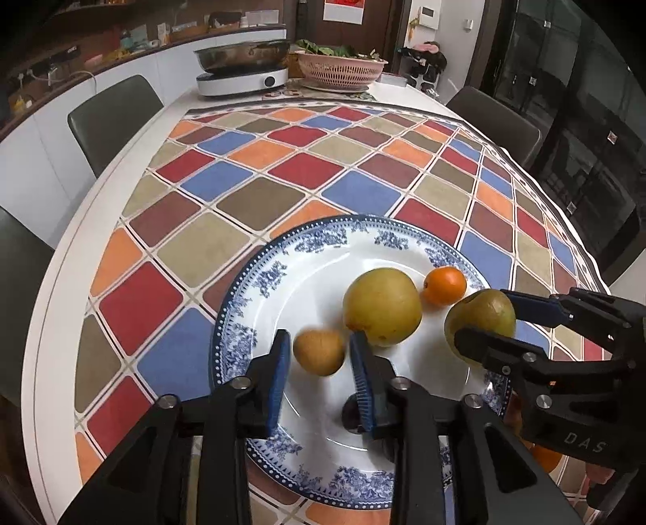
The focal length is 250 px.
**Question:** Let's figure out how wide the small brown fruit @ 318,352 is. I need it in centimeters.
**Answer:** 2.5 cm, roughly.

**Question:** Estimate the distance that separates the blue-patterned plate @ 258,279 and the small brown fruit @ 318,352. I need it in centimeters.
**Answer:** Just about 8.4 cm.

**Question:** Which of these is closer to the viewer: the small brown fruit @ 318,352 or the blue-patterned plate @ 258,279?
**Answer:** The small brown fruit is nearer.

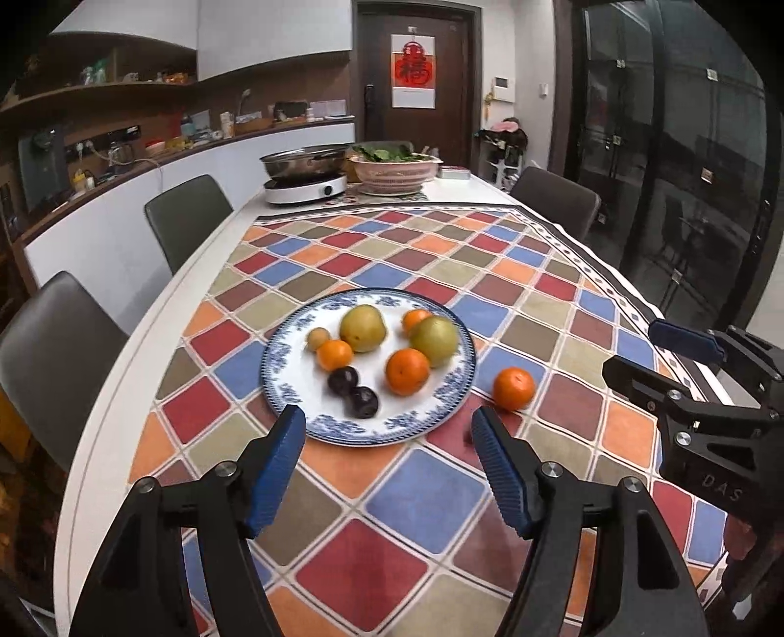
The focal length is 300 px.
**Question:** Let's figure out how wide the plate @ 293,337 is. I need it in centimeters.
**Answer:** 21.6 cm, roughly.

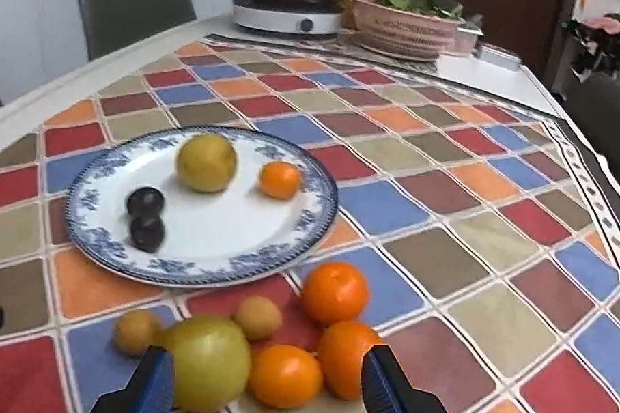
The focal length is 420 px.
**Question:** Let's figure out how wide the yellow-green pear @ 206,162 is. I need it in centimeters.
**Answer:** 5.1 cm, roughly.

